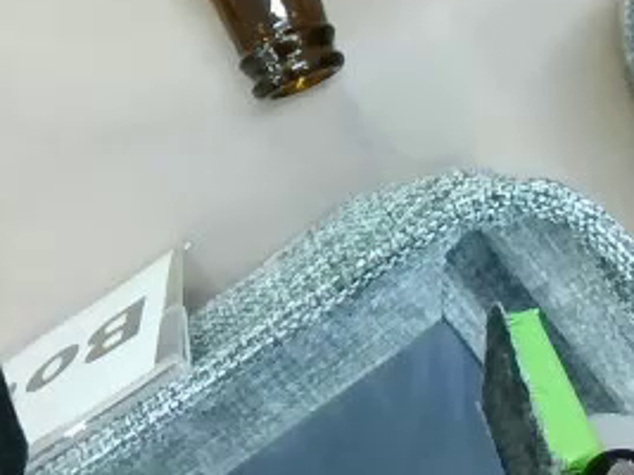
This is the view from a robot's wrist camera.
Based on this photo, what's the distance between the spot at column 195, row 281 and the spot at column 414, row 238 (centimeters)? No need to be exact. Approximately 9 centimeters.
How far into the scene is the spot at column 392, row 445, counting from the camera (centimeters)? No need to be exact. The spot at column 392, row 445 sits about 25 centimeters away.
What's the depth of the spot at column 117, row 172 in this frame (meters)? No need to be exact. Estimated at 0.25 meters.
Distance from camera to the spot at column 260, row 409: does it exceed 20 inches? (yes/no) No.
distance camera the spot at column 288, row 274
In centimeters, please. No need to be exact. Close to 19 centimeters.
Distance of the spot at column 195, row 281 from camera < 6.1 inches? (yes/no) No.
